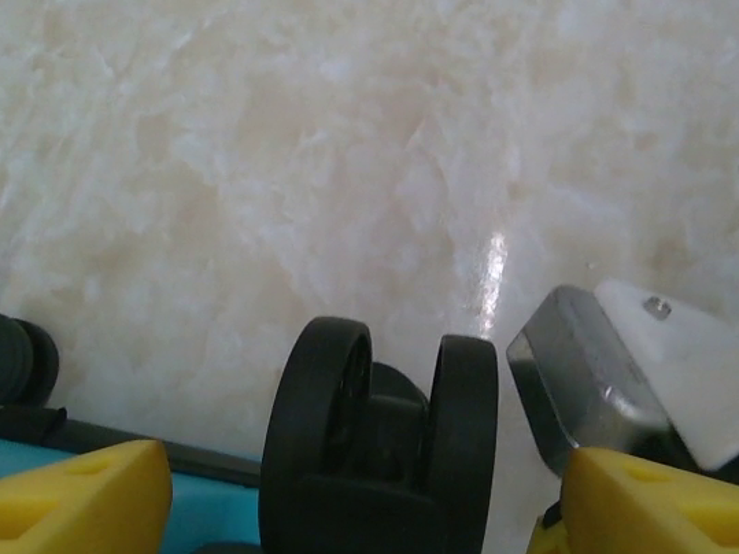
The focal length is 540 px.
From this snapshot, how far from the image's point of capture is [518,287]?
294mm

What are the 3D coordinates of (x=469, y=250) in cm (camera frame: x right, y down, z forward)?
(5.6, -1.5, 30.1)

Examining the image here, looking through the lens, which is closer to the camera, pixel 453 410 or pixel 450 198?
pixel 453 410

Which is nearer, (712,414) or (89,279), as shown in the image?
(712,414)

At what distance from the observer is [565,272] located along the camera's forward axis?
293mm

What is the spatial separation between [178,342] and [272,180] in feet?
0.359

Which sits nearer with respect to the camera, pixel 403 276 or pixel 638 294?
pixel 638 294

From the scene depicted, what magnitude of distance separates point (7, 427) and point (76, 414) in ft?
0.428

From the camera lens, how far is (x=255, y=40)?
0.351 m

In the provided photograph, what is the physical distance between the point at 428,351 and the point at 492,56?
18.4 centimetres

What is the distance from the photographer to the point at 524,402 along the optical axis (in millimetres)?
124

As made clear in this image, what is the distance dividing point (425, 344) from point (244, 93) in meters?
0.195

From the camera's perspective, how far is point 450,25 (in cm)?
33.8

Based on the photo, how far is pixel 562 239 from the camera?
0.297 meters

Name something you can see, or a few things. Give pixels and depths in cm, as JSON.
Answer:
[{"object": "black twin wheel", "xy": [384, 458], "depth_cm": 10.6}, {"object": "grey-and-white block", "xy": [617, 368], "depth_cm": 10.4}]

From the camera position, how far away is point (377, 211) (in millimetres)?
313

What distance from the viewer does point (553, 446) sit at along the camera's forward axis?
4.33 inches

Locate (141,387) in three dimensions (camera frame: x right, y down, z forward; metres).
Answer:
(-0.129, 0.062, 0.302)
